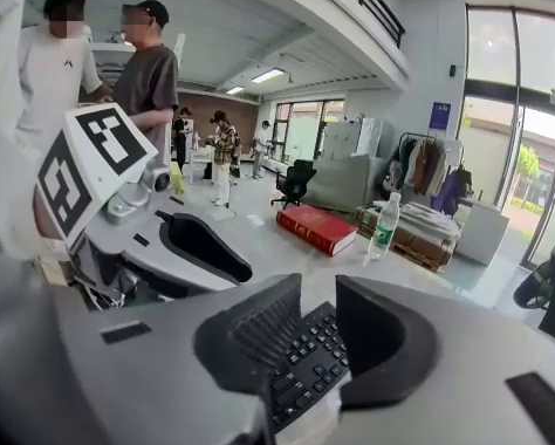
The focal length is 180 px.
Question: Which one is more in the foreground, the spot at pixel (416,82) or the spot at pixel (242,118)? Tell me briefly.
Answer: The spot at pixel (416,82) is nearer.

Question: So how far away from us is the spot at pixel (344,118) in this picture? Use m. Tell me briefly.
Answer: That's 3.35 meters.

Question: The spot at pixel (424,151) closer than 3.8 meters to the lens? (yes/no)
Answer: yes

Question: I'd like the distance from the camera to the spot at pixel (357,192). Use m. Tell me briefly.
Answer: Estimated at 2.82 meters.

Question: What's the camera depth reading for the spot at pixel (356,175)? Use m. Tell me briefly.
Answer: I'd estimate 2.79 meters.

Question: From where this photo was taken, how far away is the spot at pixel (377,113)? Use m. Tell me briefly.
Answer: It's roughly 2.69 meters from the lens.

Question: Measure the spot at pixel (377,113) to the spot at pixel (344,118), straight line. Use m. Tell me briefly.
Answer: The distance is about 0.82 meters.

